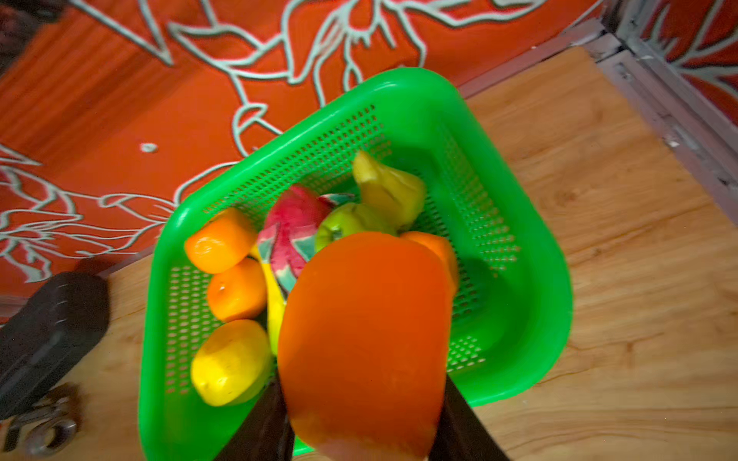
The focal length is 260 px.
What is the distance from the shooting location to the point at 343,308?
0.241 ft

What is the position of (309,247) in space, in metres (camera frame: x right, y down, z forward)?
(-0.049, 0.019, 0.245)

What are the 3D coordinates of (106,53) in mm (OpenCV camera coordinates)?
(-241, -151, 242)

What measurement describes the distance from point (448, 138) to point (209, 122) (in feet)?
0.95

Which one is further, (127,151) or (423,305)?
(127,151)

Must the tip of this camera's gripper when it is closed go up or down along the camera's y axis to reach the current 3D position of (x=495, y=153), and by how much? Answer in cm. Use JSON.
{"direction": "up", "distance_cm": 10.0}

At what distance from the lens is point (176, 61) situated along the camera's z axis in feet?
0.85

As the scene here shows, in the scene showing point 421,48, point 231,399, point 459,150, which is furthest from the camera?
point 421,48

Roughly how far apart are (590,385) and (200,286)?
0.41 metres

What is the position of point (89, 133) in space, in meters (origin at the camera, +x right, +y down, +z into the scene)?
(-0.322, -0.101, 0.305)

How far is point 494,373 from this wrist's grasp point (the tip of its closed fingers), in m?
0.10

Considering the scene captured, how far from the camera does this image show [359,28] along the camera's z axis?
0.878ft

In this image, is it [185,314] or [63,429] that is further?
[63,429]

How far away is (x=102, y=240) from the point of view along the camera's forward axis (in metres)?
0.48

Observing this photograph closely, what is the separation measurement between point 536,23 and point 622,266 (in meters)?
0.26

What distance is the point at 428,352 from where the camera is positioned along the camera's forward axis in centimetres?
7.1

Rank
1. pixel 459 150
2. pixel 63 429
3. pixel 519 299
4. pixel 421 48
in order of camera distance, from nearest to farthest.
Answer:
1. pixel 519 299
2. pixel 459 150
3. pixel 421 48
4. pixel 63 429

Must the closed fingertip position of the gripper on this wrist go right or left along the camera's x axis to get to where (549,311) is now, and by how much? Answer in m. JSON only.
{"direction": "right", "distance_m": 0.110}

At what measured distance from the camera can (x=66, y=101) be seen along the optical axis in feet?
0.89

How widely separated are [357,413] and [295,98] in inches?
12.89

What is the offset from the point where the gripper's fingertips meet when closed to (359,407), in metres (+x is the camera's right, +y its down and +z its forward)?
(-0.001, -0.006, -0.027)

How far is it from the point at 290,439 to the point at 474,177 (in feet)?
0.64

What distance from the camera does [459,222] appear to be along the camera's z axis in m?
0.27

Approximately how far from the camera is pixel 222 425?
0.26 m

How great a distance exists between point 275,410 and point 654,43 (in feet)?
1.37

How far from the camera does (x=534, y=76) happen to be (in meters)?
0.29
